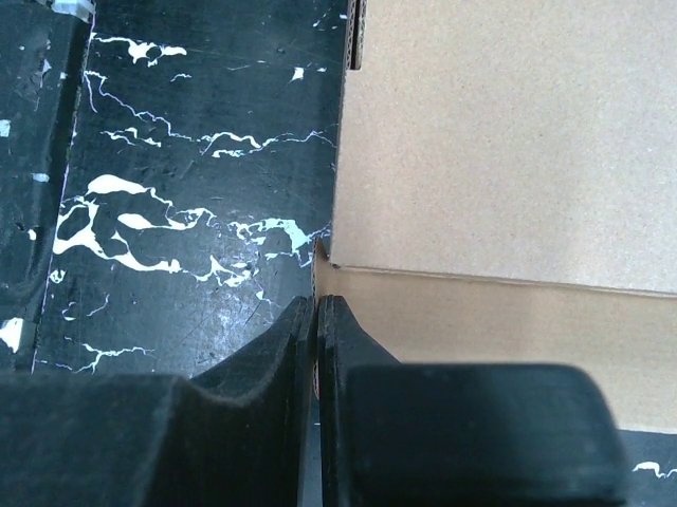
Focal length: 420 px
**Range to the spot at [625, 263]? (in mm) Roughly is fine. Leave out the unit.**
127

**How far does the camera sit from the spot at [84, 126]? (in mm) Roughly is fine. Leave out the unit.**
188

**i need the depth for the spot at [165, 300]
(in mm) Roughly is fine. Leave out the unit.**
186

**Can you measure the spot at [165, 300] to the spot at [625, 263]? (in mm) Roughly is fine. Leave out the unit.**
177

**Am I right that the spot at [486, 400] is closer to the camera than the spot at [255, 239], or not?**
Yes

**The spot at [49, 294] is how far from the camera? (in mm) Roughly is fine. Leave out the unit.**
186

